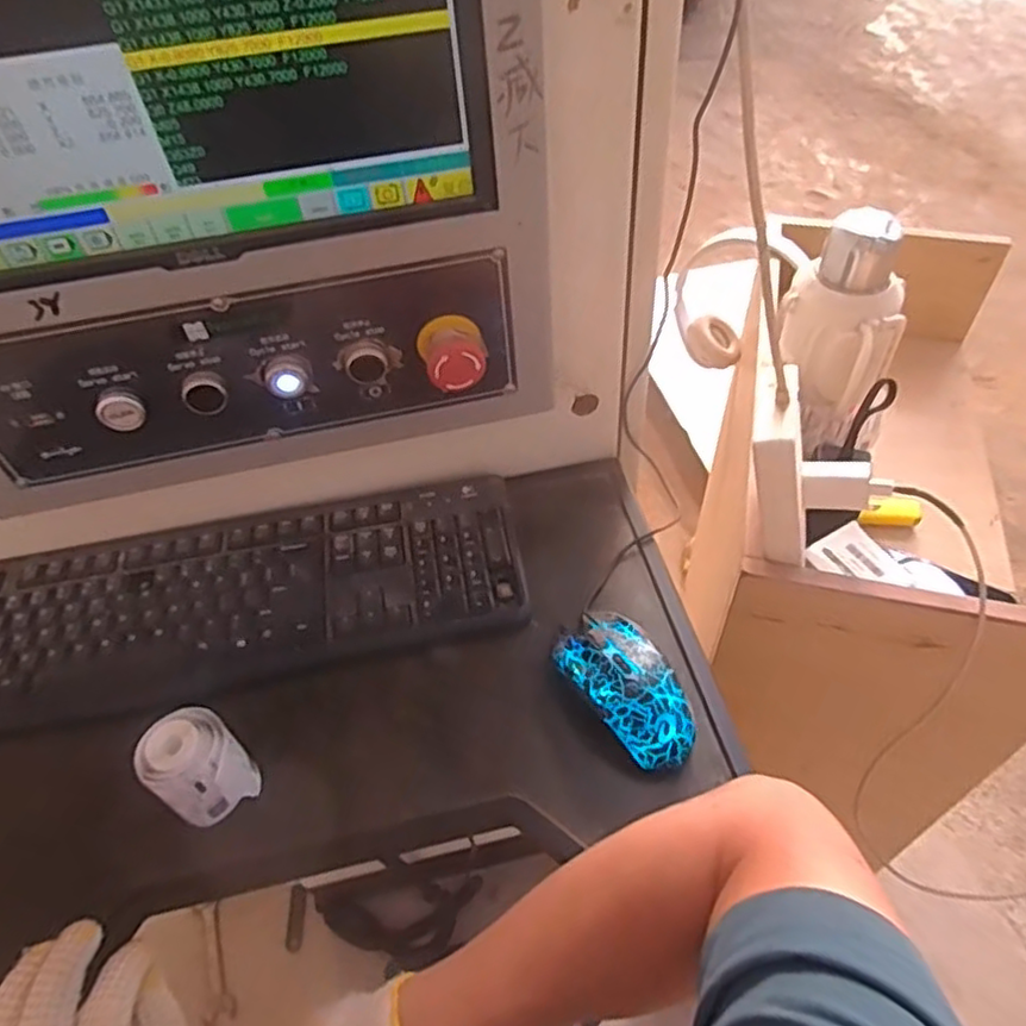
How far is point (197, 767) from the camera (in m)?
0.449
